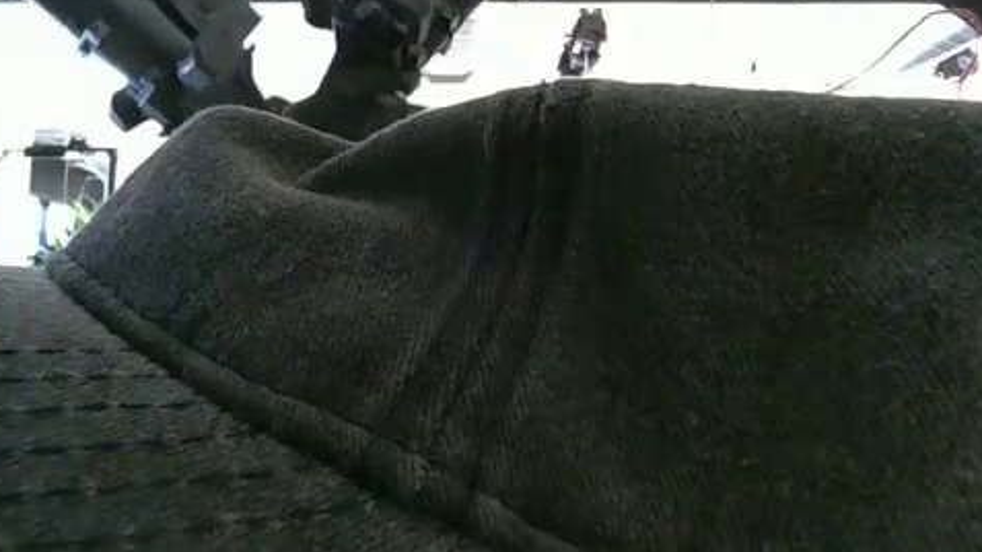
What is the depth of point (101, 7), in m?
0.419
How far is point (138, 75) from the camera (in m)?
0.439
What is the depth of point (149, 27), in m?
0.432
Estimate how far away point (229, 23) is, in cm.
39.7
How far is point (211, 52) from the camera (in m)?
0.389
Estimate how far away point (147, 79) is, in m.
0.439
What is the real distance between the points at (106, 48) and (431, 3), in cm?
23.0
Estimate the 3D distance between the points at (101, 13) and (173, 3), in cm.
4.6
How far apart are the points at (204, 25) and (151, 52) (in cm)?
6.7
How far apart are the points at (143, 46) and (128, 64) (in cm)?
1.7
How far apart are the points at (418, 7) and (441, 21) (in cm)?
8.8
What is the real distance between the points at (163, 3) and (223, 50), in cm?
9.1
